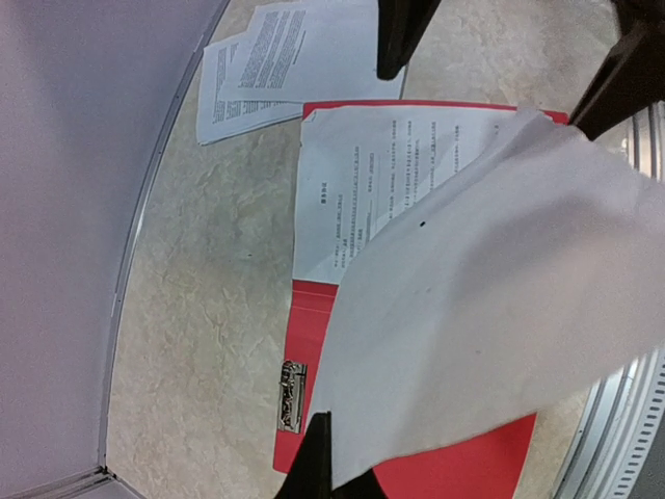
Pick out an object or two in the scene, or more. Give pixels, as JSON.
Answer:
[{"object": "sheet", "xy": [488, 301]}]

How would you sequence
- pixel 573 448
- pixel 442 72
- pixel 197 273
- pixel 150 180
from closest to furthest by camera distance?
pixel 573 448 → pixel 442 72 → pixel 197 273 → pixel 150 180

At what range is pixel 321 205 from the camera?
1.371 feet

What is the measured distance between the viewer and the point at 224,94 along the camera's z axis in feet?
1.736

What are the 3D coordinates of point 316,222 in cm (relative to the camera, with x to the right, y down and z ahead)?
(-1.6, -2.6, 42.1)

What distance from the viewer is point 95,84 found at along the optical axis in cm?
42.3

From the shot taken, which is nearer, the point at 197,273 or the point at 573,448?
the point at 573,448

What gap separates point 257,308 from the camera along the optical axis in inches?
18.01

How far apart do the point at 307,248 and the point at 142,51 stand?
1.458ft

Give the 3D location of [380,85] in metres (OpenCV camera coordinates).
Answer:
(0.070, -0.217, 0.449)

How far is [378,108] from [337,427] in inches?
14.34

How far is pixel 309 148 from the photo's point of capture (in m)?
0.417

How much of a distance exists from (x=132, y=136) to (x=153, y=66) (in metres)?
0.131

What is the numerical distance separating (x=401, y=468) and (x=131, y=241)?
21.59 inches

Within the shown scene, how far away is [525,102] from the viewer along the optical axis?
38.9cm

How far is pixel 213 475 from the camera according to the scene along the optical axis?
1.455ft

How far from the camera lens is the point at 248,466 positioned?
430 mm

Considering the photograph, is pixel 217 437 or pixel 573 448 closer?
pixel 573 448
